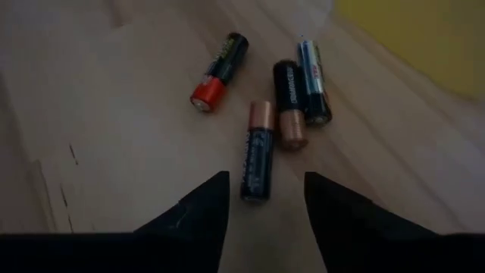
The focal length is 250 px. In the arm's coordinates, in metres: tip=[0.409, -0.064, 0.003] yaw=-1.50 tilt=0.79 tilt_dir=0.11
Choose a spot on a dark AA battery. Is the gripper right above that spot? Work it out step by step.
Dark AA battery: pixel (317, 112)
Where the gripper would land: (268, 179)
Offset right in the image ≈ 0.025 m
Offset up in the image ≈ 0.034 m
Image right, in the arm's axes = (cos(yaw), sin(yaw)) = (cos(-1.50), sin(-1.50)) = (0.071, -0.997)
Image up, in the arm's axes = (-sin(yaw), cos(yaw)) = (0.997, 0.071)
Move = offset right × image right + offset up × image up = 0.025 × (0.071, -0.997) + 0.034 × (0.997, 0.071) = (0.036, -0.023) m
Goal = tip + move = (0.409, -0.064) + (0.036, -0.023) = (0.445, -0.087) m
Length of the move = √(0.036² + (-0.023)²) = 0.043 m
Lined up (within 0.02 m)? 0.043 ≥ 0.02, so no
